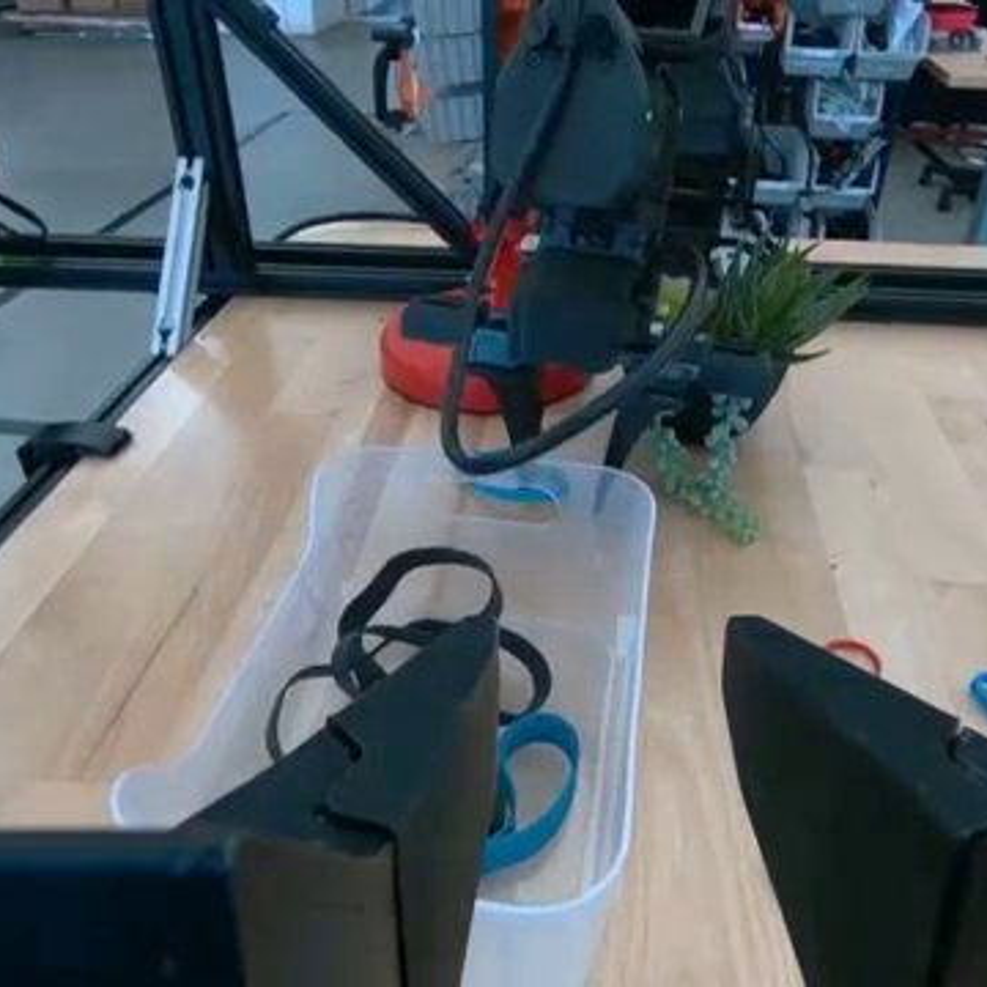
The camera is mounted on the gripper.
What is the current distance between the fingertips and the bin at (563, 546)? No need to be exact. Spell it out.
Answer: thirteen inches
